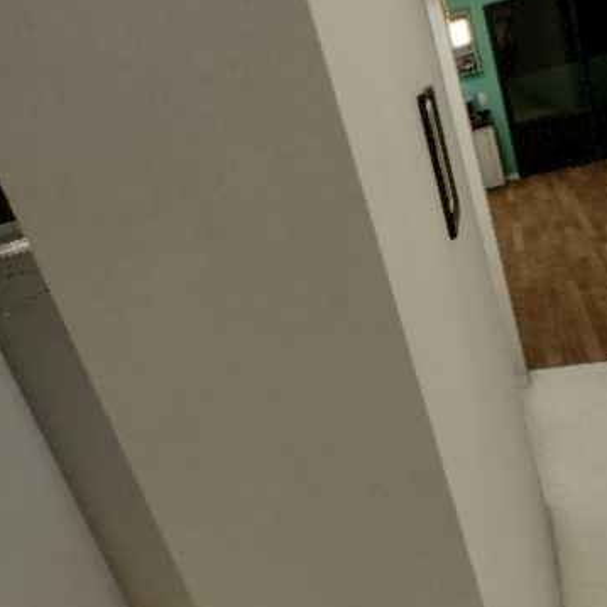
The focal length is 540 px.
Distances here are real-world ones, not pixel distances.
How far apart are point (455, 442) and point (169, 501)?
408 mm

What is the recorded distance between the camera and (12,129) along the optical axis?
24.9 inches

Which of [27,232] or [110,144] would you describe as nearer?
[110,144]

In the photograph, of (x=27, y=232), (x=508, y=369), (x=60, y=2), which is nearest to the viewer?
(x=60, y=2)

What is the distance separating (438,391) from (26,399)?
1.65 meters

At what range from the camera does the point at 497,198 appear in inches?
239

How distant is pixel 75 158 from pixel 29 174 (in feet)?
0.23

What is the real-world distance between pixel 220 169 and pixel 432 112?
0.73 meters

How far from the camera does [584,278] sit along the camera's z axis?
12.5 ft

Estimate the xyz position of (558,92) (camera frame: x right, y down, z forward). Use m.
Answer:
(6.83, -5.64, 13.20)

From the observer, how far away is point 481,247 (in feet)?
5.77

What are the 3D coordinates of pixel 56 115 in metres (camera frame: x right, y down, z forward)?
(-0.28, -0.21, 0.61)

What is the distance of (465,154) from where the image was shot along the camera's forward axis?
8.24ft

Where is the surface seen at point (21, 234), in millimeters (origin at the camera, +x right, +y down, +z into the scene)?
(-816, -217, 1639)

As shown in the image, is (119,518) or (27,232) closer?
(27,232)

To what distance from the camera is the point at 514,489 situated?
134 centimetres

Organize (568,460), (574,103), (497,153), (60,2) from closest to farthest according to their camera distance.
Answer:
(60,2) → (568,460) → (497,153) → (574,103)

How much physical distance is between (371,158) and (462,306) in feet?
1.85

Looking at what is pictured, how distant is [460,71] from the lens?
20.1ft

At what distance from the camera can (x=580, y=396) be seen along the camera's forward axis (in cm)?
278

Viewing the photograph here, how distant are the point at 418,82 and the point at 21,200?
0.79 metres

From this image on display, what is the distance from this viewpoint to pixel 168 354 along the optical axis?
716mm

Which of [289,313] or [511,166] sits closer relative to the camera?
[289,313]
